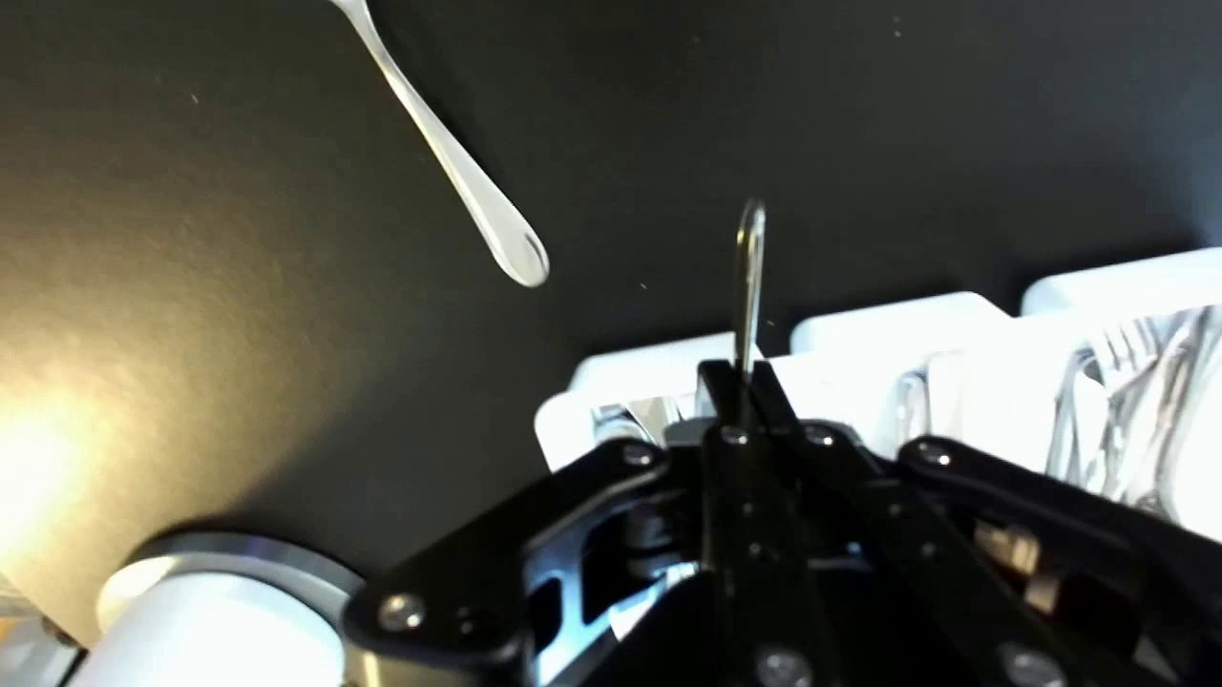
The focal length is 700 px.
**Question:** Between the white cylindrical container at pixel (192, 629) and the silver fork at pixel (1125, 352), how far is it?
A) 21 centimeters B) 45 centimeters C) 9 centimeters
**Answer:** B

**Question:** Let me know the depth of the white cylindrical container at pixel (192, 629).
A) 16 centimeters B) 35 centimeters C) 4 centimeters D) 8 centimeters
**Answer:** B

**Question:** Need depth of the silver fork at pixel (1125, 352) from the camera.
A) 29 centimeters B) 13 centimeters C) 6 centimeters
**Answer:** A

